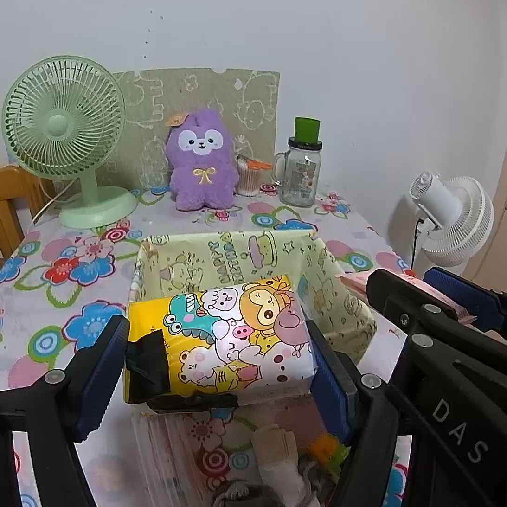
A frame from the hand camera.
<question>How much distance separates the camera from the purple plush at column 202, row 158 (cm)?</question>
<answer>53.9</answer>
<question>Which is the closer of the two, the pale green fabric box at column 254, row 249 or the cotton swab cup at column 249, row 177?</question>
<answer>pale green fabric box</answer>
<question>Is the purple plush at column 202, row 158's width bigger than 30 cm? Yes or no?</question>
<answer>No</answer>
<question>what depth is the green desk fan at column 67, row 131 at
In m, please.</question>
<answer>0.373</answer>
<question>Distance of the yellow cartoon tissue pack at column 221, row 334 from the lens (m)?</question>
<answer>0.106</answer>
